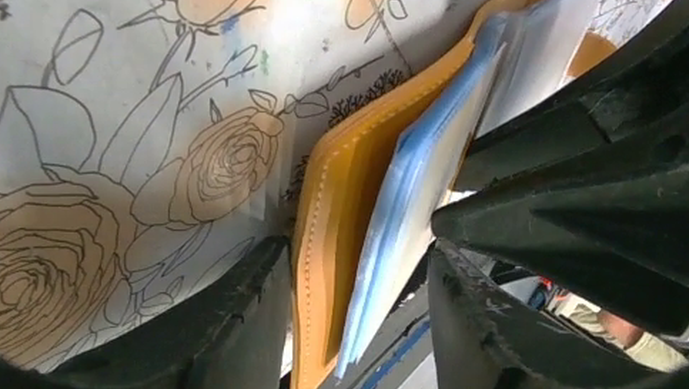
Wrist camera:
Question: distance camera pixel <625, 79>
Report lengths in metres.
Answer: 0.168 meters

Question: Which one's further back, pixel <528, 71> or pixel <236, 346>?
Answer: Pixel <528, 71>

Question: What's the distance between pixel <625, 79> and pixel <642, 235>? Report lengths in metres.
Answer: 0.044 meters

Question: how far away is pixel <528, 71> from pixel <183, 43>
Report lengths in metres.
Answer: 0.140 meters

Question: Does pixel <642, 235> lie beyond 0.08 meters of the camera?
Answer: Yes

